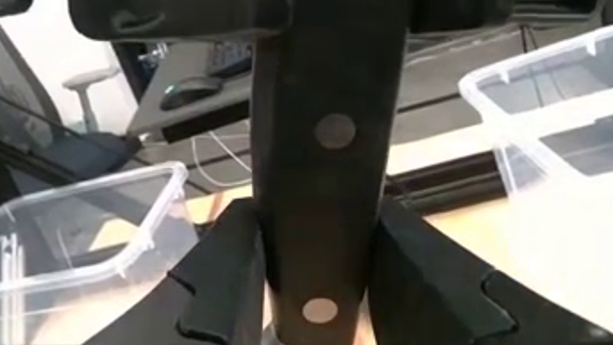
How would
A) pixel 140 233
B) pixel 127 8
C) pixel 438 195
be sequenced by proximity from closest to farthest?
pixel 127 8 → pixel 140 233 → pixel 438 195

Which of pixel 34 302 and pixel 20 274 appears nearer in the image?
pixel 34 302

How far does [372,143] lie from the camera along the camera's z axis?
8.6 centimetres

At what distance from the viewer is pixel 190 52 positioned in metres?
1.54

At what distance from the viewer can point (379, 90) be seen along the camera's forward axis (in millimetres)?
82

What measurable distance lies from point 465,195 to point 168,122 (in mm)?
627

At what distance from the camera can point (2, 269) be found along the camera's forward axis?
66.5 centimetres

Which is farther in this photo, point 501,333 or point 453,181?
point 453,181

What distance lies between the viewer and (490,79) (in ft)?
1.90

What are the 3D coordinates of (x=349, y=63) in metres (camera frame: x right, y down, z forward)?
(0.006, -0.015, 0.079)

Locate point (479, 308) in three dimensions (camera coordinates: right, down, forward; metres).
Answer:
(0.019, 0.015, 0.068)

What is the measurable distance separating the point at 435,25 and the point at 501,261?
20.65 inches

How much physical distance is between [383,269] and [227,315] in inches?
1.29

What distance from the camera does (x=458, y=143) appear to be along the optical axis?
2.594 feet

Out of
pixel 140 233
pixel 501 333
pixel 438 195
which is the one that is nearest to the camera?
pixel 501 333

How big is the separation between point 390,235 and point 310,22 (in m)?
0.04

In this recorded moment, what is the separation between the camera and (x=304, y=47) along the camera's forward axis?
0.256 ft

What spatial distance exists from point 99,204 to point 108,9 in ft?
1.98

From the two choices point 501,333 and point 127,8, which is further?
point 127,8

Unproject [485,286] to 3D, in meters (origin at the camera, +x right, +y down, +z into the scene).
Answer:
(0.021, 0.014, 0.073)

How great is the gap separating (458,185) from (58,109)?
2.29m

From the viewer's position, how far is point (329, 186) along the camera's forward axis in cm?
9.0

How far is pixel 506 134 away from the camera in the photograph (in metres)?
0.47
